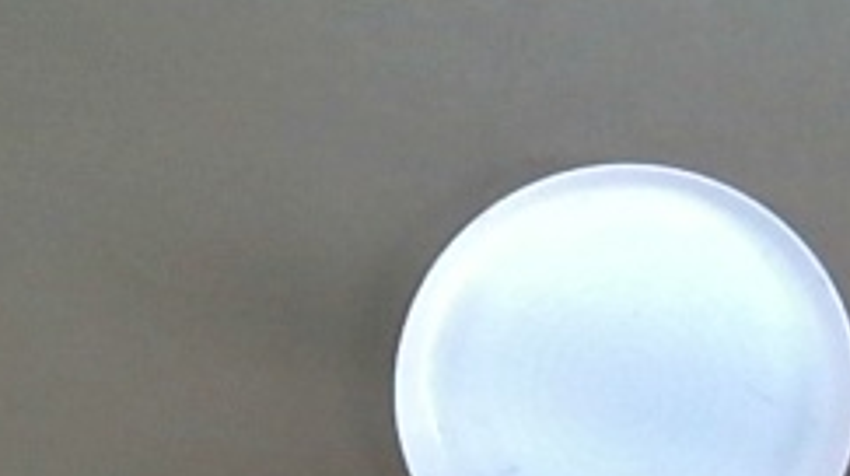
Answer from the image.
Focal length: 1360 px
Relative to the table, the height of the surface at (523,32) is 0.00 m.
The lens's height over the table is 0.55 m.
